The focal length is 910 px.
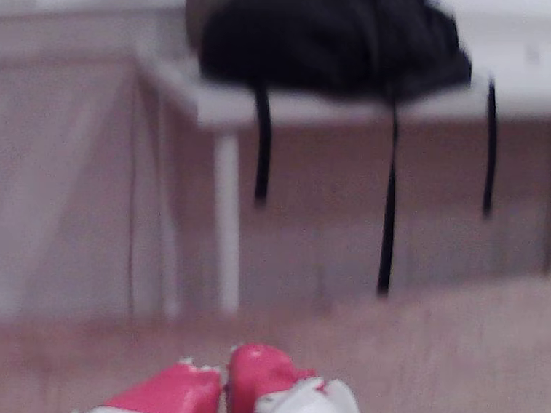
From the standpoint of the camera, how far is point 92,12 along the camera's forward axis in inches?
62.22

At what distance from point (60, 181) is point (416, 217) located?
757mm

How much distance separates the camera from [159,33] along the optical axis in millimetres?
1627

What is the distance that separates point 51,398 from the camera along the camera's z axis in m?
0.43

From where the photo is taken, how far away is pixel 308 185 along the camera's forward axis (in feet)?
5.87

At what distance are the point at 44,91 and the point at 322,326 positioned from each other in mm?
1197

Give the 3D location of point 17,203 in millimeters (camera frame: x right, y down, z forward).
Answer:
(-482, -4, 1640)

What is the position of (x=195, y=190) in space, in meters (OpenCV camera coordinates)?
(-0.151, -0.030, 1.705)

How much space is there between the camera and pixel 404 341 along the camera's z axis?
1.659 ft

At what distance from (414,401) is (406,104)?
33.35 inches

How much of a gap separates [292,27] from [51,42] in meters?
0.57

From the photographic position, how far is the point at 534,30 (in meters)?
1.95

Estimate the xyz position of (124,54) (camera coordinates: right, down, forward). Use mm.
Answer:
(-273, -281, 1621)

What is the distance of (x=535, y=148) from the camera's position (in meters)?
1.94

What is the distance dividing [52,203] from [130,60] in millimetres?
307

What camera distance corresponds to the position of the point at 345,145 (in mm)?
1790

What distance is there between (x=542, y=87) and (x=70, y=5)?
0.85 m

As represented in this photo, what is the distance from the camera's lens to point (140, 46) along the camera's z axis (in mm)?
1626
